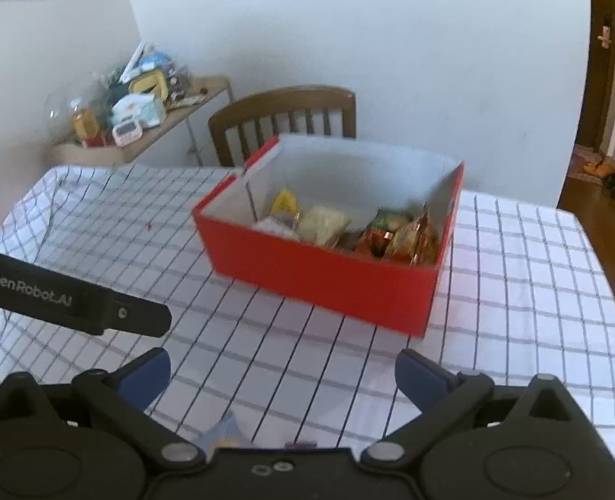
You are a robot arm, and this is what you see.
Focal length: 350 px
Q: What depth does the camera see the cluttered shelf located at (137, 96) at?
A: 0.861 m
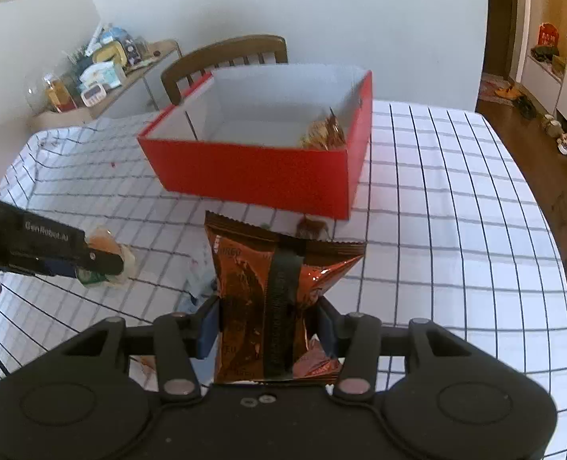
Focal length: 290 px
Q: What depth does the camera see the red box located at (259, 177) at?
A: 0.326 m
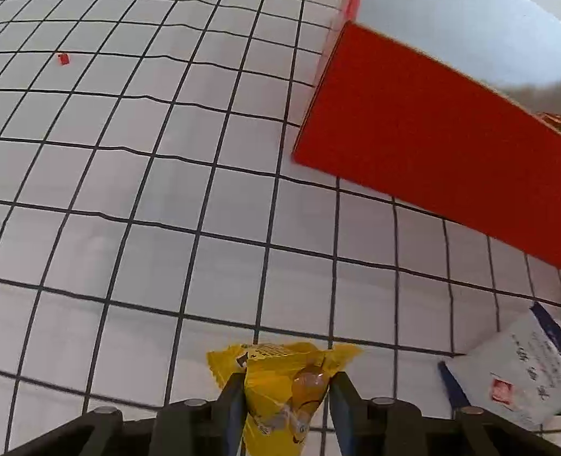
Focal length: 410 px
Q: What depth does the camera see the yellow snack packet located at (279, 402) at?
A: 0.117 m
